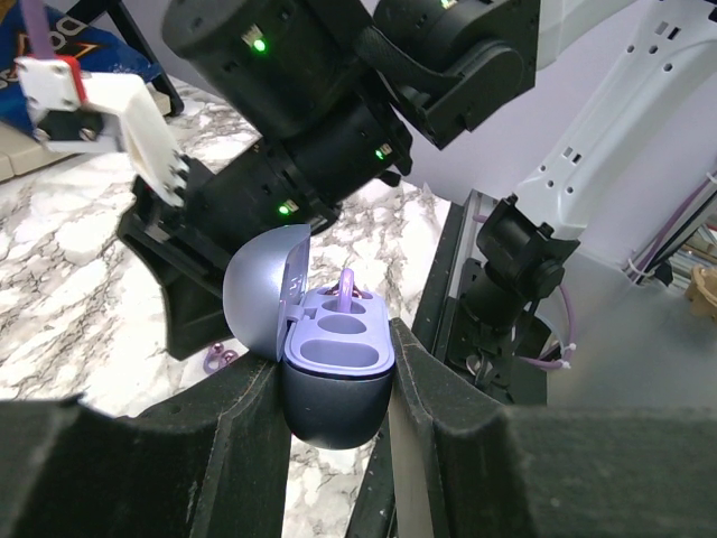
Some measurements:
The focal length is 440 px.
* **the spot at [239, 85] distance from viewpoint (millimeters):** 176
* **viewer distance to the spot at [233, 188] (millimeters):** 234
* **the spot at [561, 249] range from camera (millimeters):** 416
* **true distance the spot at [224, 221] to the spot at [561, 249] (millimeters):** 320
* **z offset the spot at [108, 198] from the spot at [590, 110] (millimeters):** 107
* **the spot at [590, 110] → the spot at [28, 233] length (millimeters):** 514
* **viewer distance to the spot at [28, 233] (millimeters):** 404
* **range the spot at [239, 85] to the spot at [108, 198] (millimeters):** 371
